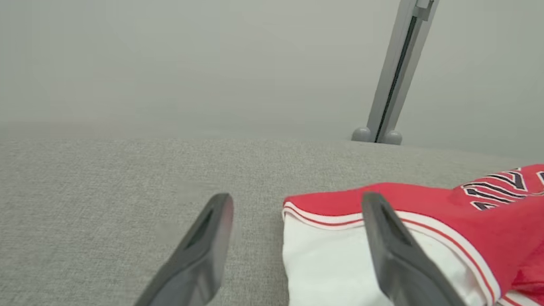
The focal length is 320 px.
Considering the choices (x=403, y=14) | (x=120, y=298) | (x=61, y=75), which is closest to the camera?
(x=120, y=298)

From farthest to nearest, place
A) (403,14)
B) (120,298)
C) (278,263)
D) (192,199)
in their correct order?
(403,14), (192,199), (278,263), (120,298)

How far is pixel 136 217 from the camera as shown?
23.6 cm

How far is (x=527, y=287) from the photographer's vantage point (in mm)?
183

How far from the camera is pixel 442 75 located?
0.640 m

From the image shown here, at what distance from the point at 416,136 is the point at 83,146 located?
2.068ft

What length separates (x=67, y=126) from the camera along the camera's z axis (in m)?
0.371

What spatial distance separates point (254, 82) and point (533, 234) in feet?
1.816

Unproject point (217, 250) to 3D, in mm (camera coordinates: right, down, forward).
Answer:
(-14, 26, 86)

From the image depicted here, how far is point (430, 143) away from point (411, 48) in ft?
0.723

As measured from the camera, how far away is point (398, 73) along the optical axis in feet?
2.156

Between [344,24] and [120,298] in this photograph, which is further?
[344,24]

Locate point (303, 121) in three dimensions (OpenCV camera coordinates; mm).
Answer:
(68, -66, 704)

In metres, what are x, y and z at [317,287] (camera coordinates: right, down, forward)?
(0.022, 0.067, 0.154)

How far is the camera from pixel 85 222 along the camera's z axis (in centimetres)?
23.0

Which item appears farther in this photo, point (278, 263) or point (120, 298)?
point (278, 263)

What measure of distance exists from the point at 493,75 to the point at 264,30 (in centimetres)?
47.0

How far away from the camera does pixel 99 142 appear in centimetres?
33.8

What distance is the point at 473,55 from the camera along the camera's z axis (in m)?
0.617

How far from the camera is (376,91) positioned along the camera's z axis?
26.21 inches

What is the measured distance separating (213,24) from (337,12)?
0.740 feet

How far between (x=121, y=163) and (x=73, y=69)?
0.473 meters

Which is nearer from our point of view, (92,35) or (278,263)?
(278,263)
